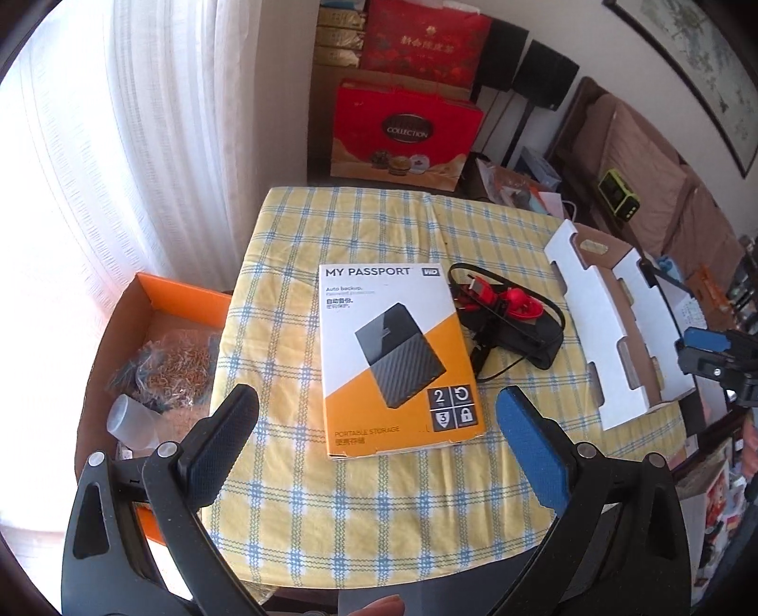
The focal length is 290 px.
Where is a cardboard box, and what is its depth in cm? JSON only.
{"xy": [396, 366], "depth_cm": 18.4}
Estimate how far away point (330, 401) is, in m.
0.168
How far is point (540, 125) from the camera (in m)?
0.874
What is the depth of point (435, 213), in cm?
34.5
